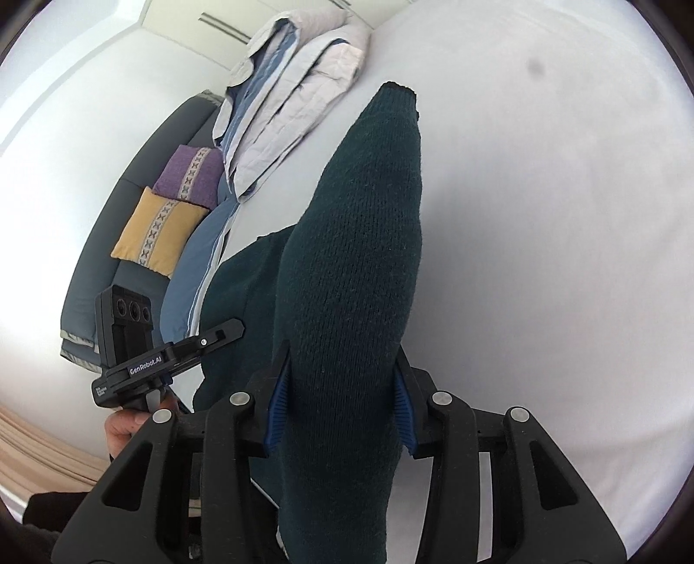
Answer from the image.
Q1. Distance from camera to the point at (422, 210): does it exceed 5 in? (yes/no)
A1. yes

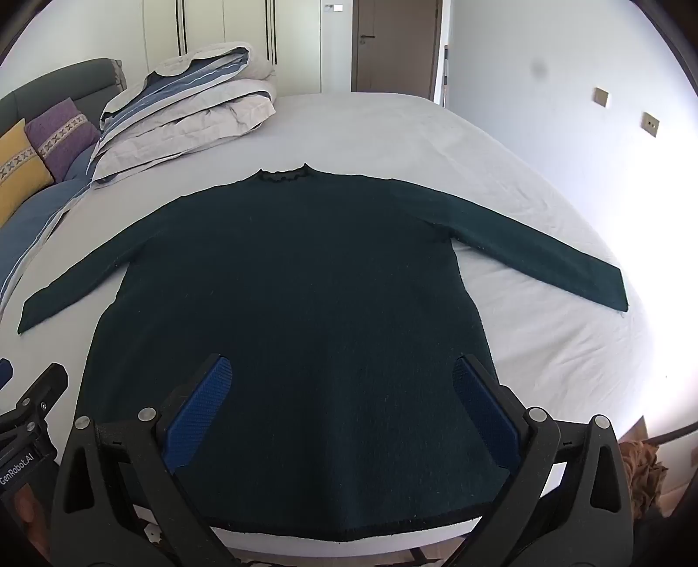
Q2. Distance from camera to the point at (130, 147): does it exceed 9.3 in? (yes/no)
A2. yes

